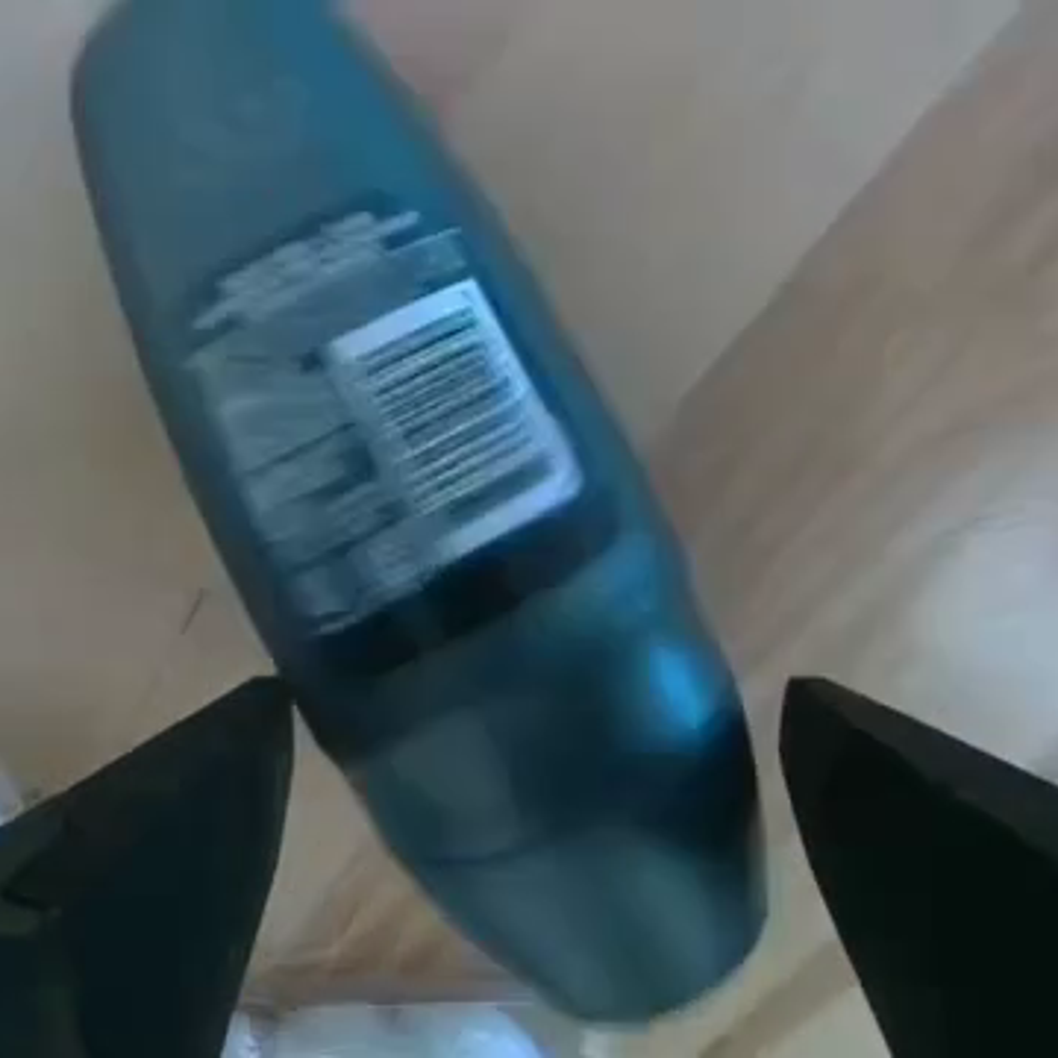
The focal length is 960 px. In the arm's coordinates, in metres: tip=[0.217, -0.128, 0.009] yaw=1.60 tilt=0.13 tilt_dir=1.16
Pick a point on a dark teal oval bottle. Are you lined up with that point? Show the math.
Dark teal oval bottle: pixel (404, 530)
Where the gripper would land: (555, 703)
Error right in the picture ≈ -0.017 m
Error up in the picture ≈ 0.028 m
Picture right, in the arm's axes = (cos(yaw), sin(yaw)) = (cos(1.60), sin(1.60)) = (-0.029, 1.000)
Picture up, in the arm's axes = (-sin(yaw), cos(yaw)) = (-1.000, -0.029)
Move = error right × picture right + error up × picture up = -0.017 × (-0.029, 1.000) + 0.028 × (-1.000, -0.029) = (-0.028, -0.018) m
New position = tip + move = (0.217, -0.128) + (-0.028, -0.018) = (0.189, -0.146) m
Distance to move = √((-0.028)² + (-0.018)²) = 0.033 m
Lined up (within 0.02 m)? 0.033 ≥ 0.02, so no
